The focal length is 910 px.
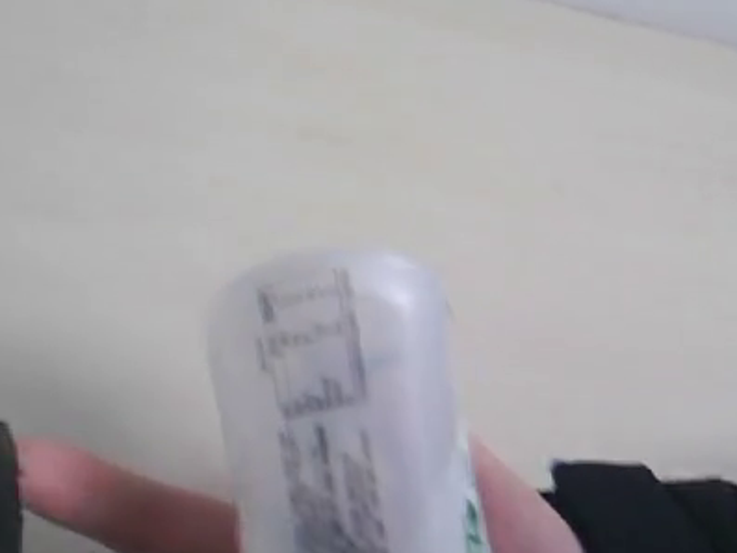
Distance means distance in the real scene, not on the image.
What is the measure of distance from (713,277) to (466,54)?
0.167 metres

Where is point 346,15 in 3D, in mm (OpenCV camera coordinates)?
(-11, -132, 460)

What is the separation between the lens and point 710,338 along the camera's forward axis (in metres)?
0.417

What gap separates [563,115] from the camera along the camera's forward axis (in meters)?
0.473

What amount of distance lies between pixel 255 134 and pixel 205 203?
1.82 inches

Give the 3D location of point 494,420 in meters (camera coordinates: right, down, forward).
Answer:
(0.049, 0.055, 0.354)

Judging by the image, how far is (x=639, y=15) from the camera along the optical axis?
0.564 m

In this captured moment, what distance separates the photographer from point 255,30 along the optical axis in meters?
0.431

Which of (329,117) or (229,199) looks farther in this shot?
(329,117)

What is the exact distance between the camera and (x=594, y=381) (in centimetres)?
38.1

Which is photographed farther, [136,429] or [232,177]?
[232,177]

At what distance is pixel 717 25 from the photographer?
0.574 m

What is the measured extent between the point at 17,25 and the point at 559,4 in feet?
1.041

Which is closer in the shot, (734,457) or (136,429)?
(136,429)

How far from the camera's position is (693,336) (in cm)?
41.4

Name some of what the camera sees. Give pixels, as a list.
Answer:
- green-white label [351, 516]

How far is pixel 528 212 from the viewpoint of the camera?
1.390 feet

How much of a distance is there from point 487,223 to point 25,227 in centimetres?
19.4
